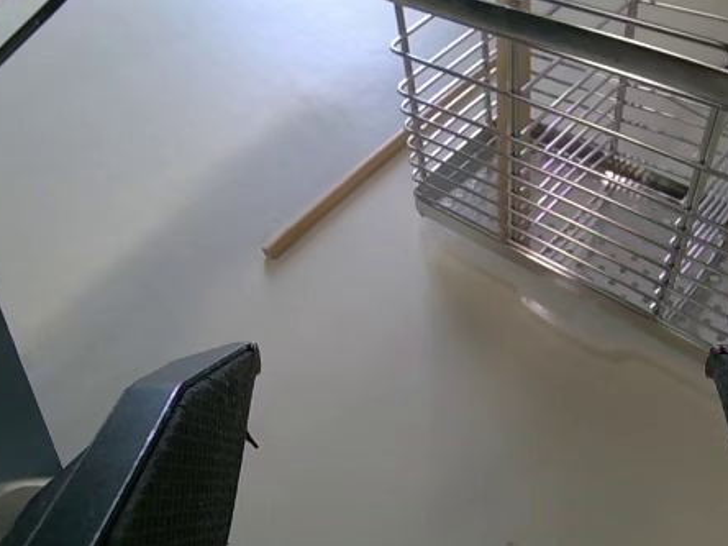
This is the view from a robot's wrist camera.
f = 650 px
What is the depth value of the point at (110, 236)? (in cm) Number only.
39.6
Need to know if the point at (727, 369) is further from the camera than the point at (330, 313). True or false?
false
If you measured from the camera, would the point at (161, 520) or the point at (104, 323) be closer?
point at (161, 520)
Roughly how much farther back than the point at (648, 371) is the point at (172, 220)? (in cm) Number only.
12.3
